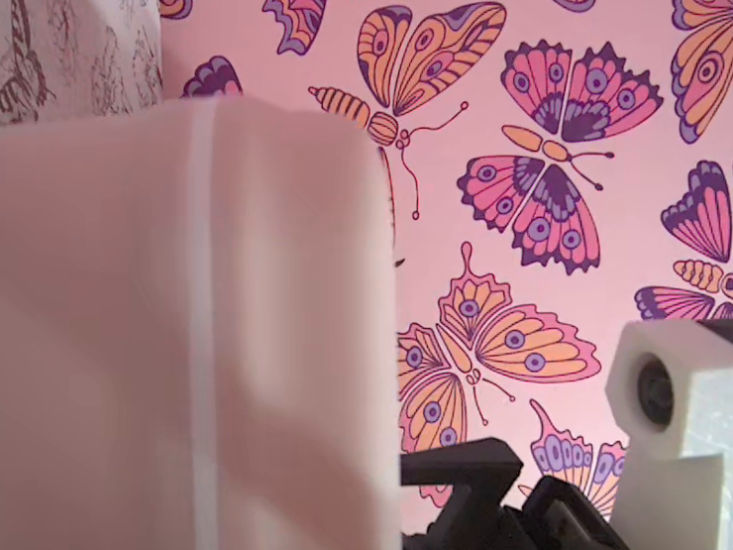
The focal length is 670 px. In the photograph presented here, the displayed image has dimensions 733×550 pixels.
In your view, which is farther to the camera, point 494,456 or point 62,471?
point 494,456

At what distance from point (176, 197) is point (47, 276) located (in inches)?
0.82

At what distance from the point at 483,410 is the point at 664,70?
1.288ft

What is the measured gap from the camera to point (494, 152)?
773 mm

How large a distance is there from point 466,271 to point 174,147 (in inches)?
27.21

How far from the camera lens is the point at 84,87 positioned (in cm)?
42.8

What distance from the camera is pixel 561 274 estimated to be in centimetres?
77.8

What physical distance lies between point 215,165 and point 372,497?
0.048 m

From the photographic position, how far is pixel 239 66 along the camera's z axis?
0.747 m

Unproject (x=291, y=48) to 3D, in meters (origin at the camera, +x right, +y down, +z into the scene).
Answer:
(-0.089, -0.234, 0.754)

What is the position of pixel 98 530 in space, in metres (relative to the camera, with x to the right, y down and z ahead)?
(-0.037, 0.033, 0.084)

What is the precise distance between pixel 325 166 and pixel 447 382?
687mm

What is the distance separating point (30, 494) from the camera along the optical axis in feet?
0.275

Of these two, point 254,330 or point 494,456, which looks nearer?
point 254,330

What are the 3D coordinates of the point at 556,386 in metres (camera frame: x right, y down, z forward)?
(0.202, 0.119, 0.776)

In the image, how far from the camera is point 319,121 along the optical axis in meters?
0.098

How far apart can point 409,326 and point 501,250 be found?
128 millimetres

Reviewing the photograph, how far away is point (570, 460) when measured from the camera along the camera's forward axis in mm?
776

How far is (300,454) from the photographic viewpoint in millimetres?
89

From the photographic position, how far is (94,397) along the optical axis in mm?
85
